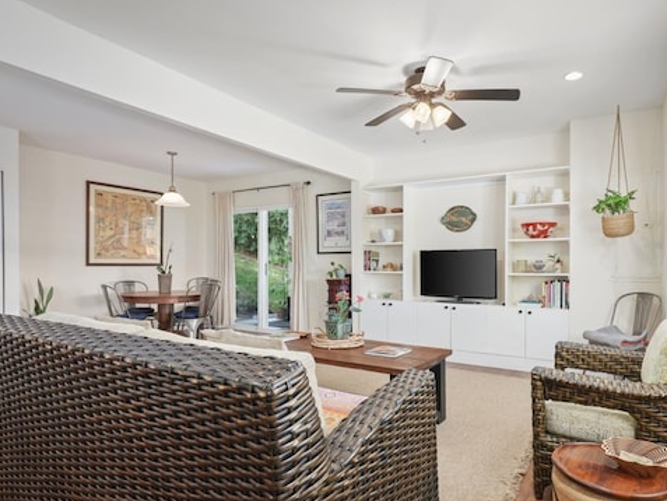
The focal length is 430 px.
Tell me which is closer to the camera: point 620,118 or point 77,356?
point 77,356

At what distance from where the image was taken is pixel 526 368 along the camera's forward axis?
165 inches

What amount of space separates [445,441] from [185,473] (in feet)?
6.06

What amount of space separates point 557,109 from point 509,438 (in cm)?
296

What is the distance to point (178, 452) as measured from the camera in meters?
1.15

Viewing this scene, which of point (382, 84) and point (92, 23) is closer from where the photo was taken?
point (92, 23)

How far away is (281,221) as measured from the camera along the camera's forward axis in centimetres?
676

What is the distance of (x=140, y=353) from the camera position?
1268 millimetres

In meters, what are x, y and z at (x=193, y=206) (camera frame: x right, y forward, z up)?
(-2.31, 7.43, 0.72)

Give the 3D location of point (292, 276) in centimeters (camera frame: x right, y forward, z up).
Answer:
(-57, 634, -39)

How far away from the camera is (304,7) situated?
8.19 ft

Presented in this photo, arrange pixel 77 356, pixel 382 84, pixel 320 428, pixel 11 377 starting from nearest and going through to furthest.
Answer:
pixel 320 428 → pixel 77 356 → pixel 11 377 → pixel 382 84

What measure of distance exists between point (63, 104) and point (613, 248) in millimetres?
5183

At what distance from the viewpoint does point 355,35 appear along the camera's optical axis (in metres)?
2.74

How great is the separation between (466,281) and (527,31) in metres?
2.75

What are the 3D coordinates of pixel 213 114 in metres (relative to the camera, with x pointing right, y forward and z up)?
(-0.97, 3.66, 1.12)

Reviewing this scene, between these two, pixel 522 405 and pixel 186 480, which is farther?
pixel 522 405

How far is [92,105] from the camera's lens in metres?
4.00

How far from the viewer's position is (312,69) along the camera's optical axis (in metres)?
3.24

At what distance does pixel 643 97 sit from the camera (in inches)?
136

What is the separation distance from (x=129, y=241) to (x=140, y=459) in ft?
19.1

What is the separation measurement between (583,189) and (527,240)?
72 centimetres

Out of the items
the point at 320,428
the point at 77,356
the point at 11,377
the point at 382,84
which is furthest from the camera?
the point at 382,84
